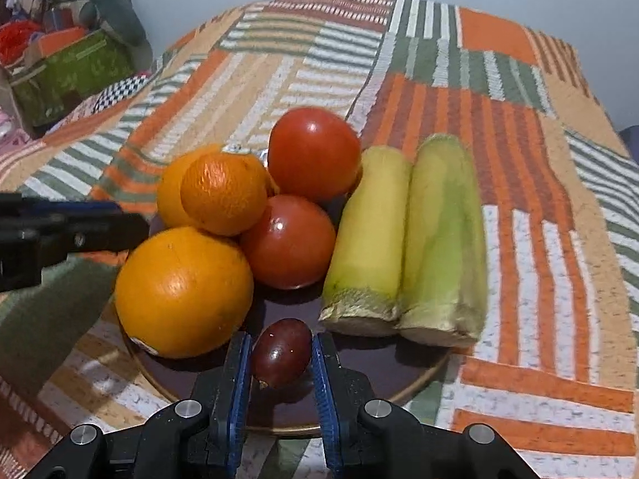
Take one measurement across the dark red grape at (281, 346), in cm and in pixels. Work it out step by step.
Actual size ~ 2.5 cm
Opposite edges: (281, 319), (281, 387)
Size in pixels = 387 - 319 = 68 px
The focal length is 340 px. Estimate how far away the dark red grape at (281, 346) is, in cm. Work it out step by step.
Depth = focal length * actual size / size in pixels = 340 * 2.5 / 68 = 12.5 cm
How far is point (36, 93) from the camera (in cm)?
107.4
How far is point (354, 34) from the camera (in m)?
0.36
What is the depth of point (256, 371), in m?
0.12
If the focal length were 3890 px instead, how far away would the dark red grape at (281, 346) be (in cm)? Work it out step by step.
Depth = focal length * actual size / size in pixels = 3890 * 2.5 / 68 = 143.0 cm
